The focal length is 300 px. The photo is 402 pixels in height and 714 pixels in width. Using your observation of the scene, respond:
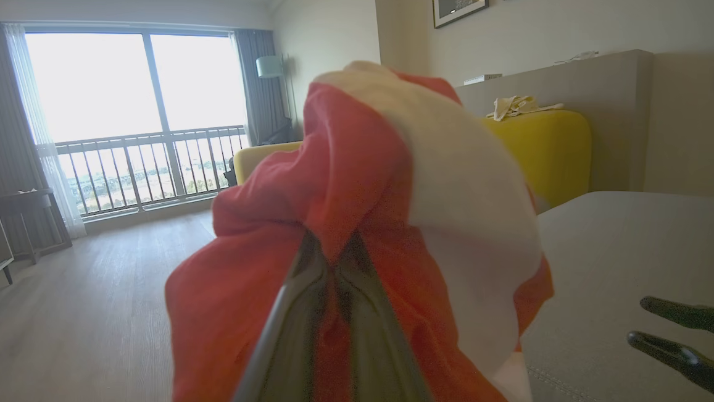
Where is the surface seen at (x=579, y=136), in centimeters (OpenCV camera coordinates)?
(88.6, -25.7, 123.3)

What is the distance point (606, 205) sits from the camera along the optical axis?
2.960 feet

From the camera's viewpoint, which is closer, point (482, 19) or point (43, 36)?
point (482, 19)

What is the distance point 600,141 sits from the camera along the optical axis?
1.28 metres

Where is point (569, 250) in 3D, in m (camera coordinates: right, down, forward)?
(0.438, 0.102, 0.645)

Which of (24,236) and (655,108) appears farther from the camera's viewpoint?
(24,236)

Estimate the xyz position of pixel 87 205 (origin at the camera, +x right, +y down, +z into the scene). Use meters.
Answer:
(-2.545, 0.043, 2.674)

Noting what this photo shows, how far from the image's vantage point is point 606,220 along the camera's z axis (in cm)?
78.3

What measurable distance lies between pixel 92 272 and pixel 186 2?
8.826 feet

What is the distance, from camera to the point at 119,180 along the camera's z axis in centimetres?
281.3

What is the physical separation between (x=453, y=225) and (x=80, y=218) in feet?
11.44

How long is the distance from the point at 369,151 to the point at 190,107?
12.107 ft

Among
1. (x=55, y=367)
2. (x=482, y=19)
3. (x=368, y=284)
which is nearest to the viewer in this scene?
(x=368, y=284)

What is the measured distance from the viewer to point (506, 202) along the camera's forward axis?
95mm

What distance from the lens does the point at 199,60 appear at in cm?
315.3

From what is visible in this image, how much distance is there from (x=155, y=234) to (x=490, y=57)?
109.21 inches

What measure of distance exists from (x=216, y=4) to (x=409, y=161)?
387.6 centimetres

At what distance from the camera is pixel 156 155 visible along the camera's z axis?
9.833 feet

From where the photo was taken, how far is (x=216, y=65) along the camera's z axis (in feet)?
10.64

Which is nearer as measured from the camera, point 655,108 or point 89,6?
point 655,108

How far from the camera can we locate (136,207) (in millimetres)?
2899

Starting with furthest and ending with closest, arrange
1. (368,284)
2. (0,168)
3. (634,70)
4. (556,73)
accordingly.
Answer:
(0,168) > (556,73) > (634,70) > (368,284)

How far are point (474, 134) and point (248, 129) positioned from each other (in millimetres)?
3616
